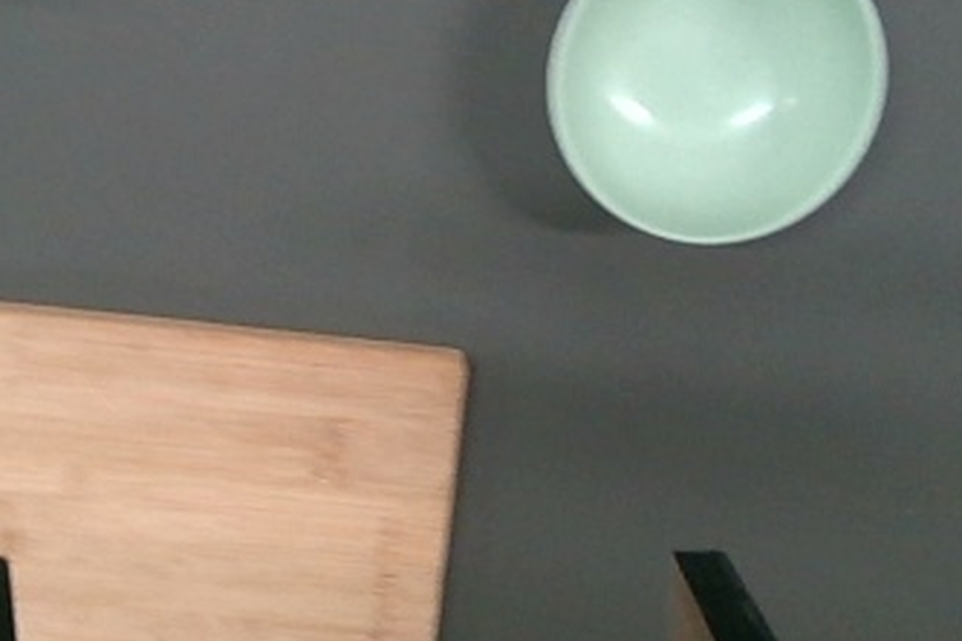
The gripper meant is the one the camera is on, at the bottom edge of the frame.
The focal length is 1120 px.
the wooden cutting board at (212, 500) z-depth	0.539 m
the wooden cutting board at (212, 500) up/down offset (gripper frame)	down by 0.114 m
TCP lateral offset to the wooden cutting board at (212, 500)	left by 0.088 m
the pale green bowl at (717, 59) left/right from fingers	right by 0.142 m
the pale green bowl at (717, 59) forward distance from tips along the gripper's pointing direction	0.337 m
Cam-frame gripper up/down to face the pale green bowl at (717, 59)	up
